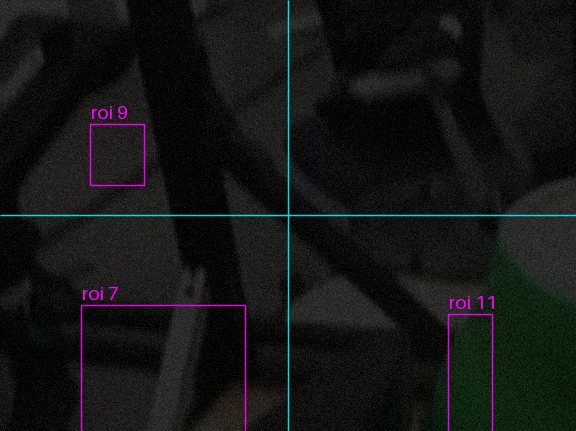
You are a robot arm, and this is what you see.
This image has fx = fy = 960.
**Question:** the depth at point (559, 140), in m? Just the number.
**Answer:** 2.60

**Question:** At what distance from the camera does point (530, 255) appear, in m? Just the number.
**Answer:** 0.08

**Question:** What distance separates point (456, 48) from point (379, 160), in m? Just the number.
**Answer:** 0.30

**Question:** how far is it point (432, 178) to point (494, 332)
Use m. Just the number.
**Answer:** 2.04

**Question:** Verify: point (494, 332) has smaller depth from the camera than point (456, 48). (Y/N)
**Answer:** Y.

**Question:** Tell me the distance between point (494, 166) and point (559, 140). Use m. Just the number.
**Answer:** 0.46

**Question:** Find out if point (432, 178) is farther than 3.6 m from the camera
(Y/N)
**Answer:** N.

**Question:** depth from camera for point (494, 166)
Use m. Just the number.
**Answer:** 2.23

